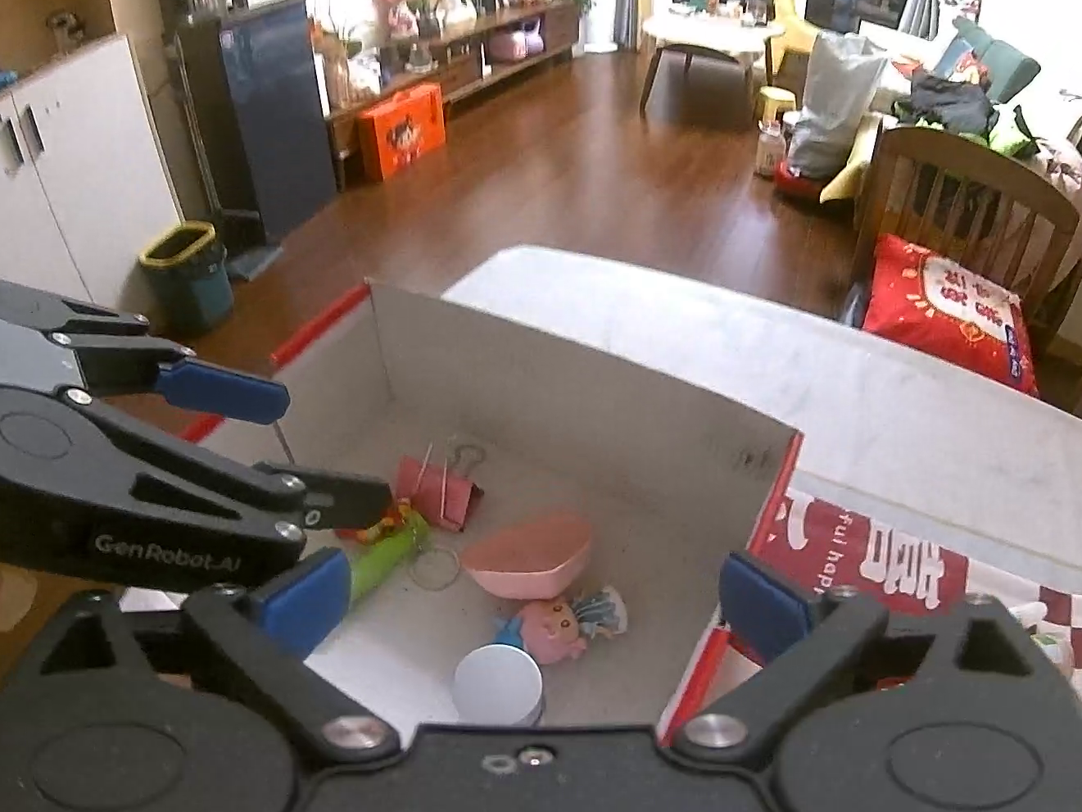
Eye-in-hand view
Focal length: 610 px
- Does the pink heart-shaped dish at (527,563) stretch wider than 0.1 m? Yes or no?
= no
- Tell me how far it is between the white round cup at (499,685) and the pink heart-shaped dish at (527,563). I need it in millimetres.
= 95
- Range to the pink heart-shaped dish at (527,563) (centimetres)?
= 32.5
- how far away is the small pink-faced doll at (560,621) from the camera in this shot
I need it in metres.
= 0.294
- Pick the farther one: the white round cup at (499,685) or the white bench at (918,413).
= white bench
